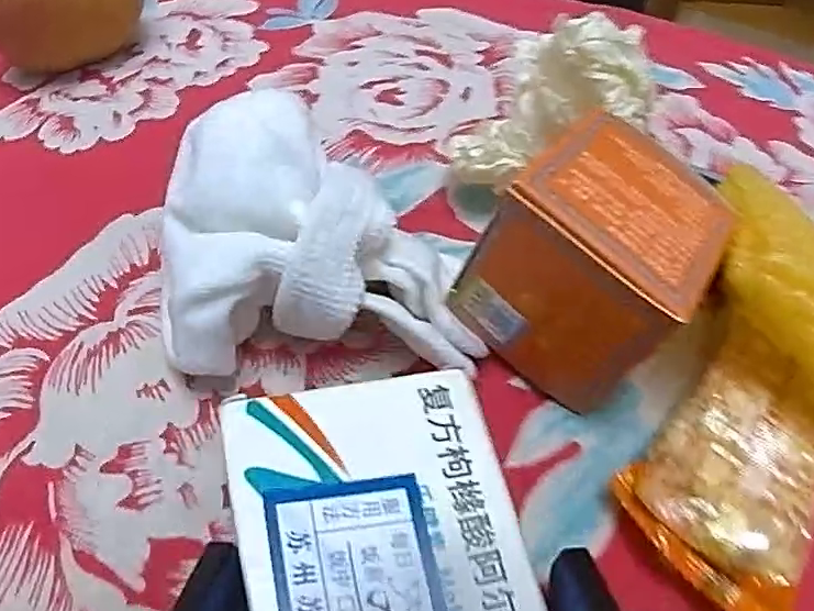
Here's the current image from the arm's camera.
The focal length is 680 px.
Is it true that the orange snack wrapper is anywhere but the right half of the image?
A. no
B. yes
A
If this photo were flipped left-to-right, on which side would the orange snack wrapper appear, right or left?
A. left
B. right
A
